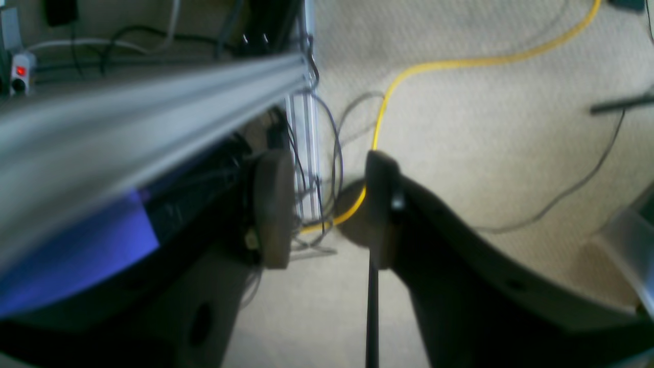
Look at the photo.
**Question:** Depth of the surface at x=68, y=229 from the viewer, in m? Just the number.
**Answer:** 0.134

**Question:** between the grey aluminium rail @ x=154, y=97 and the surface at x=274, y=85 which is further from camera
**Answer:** surface at x=274, y=85

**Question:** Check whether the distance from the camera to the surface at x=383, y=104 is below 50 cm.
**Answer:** No.

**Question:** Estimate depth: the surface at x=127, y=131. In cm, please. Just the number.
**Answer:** 16.4

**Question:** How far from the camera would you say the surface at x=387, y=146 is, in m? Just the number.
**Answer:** 0.697

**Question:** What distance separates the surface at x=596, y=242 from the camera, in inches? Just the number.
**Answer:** 28.6

